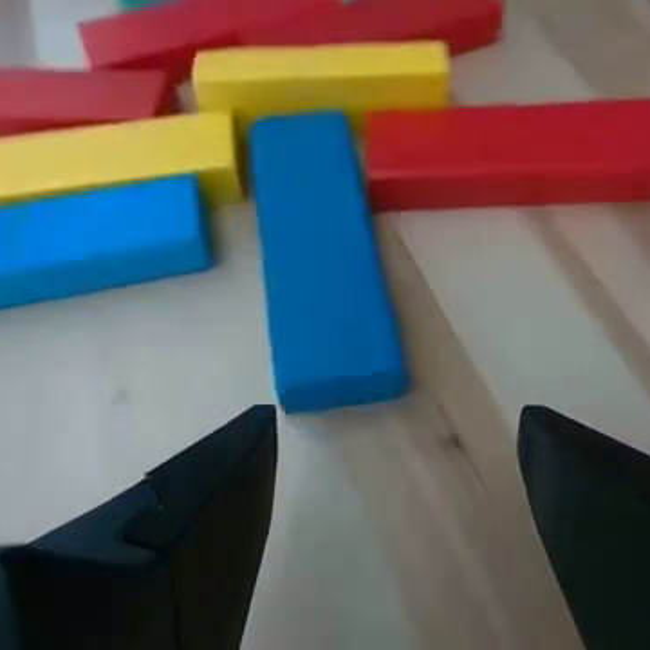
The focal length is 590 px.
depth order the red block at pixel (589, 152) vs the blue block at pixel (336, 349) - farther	The red block
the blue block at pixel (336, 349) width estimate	0.027 metres
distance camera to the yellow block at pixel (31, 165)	0.159 metres
